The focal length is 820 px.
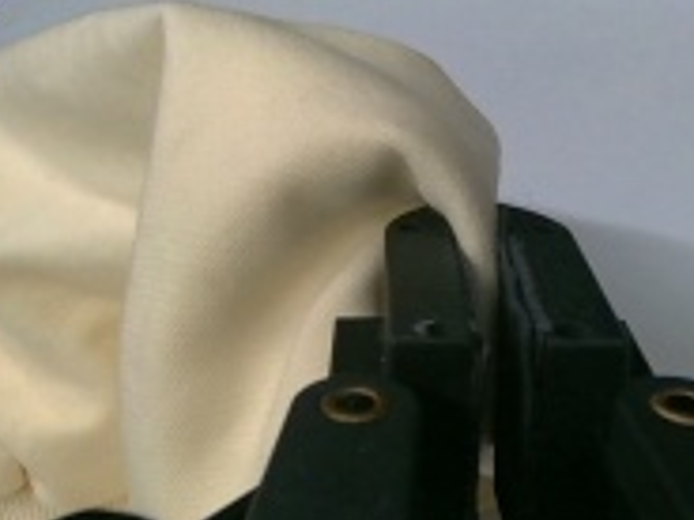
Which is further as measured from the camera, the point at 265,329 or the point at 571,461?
the point at 265,329

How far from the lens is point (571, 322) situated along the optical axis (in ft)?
0.26

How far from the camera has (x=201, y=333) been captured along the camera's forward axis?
0.317ft

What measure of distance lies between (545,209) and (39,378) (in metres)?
0.17

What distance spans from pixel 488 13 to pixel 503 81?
0.05m

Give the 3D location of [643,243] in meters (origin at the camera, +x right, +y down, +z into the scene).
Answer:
(0.088, -0.005, 0.240)

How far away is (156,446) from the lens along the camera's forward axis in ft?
0.33

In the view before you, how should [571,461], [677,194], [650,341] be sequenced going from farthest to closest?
[677,194] → [650,341] → [571,461]

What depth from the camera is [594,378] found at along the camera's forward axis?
2.95 inches

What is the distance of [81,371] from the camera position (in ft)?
0.50

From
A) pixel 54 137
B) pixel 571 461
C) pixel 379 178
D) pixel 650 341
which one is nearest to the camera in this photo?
pixel 571 461

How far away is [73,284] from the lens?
0.485 ft

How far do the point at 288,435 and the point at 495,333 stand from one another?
0.03 m

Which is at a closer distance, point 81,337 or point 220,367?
point 220,367

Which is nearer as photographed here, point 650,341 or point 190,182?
point 190,182

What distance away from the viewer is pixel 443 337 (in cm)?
7.7

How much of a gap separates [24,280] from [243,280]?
70 mm

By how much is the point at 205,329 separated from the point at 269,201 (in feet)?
0.06

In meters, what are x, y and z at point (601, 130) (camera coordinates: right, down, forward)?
(0.088, -0.045, 0.276)

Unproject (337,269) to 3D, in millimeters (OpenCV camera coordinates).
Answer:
(-1, 1, 102)

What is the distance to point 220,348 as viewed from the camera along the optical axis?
0.10m

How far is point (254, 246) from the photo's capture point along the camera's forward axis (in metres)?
0.10

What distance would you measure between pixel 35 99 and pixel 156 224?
0.213ft
